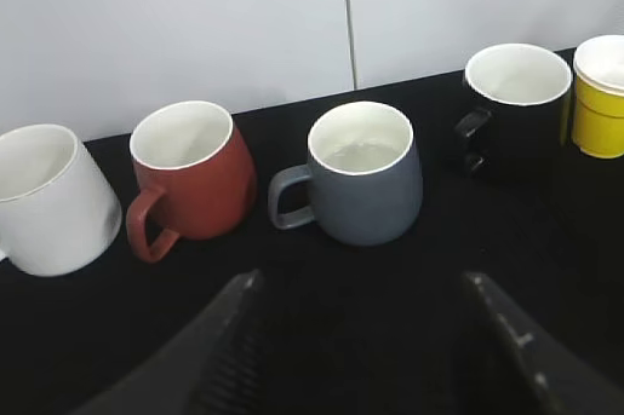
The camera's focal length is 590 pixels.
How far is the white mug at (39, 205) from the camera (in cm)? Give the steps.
Actual span: about 11.9 cm
Edge pixels: (39, 125), (39, 276)
Span in pixels = 276 - 125 = 151 px
Distance = focal length * actual span / span in pixels = 590 * 11.9 / 151 = 46.5 cm
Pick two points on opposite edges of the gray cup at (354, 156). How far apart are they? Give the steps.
Actual span: about 11.0 cm
Edge pixels: (336, 239), (367, 102)
Span in pixels = sqrt((367 - 336)^2 + (239 - 102)^2) = 140 px
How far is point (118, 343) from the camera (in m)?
0.423
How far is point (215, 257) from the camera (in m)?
0.471
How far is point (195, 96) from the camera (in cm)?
59.4
